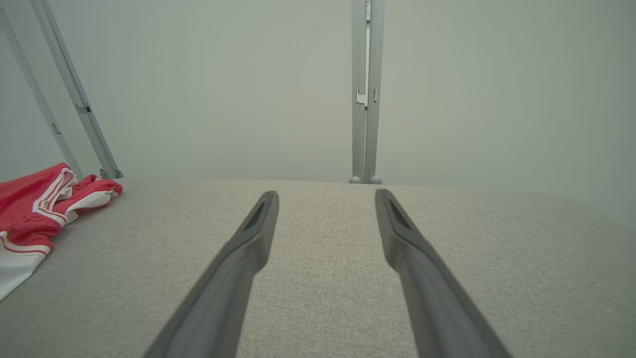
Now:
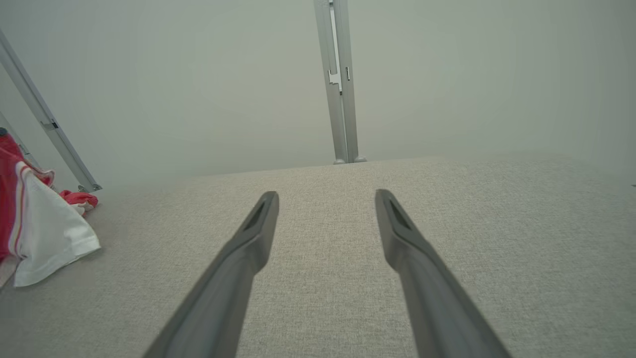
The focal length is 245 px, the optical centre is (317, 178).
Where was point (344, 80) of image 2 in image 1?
[370, 101]
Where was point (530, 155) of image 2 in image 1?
[551, 200]
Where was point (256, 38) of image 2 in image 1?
[291, 52]
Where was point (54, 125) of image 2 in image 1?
[88, 109]
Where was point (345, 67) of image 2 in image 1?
[373, 89]
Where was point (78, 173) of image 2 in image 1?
[102, 158]
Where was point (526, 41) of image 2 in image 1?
[557, 84]
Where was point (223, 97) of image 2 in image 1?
[252, 104]
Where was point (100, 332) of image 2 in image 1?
[119, 323]
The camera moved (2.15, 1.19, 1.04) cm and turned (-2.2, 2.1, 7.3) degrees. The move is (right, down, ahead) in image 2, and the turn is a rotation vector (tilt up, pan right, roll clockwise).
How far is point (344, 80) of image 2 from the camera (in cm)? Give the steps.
Same point in image 1: (370, 101)
Lens distortion: small
Without the rotation = (370, 101) rotated by (2.2, -2.1, -7.3) degrees = (350, 85)
Shift in x = 350 − 344 = 6 px, too small to triangulate
Depth ≈ 68.0 cm
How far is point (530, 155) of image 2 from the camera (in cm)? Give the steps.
Same point in image 1: (551, 200)
Lens distortion: too large to triangulate
Depth ≈ 41.5 cm
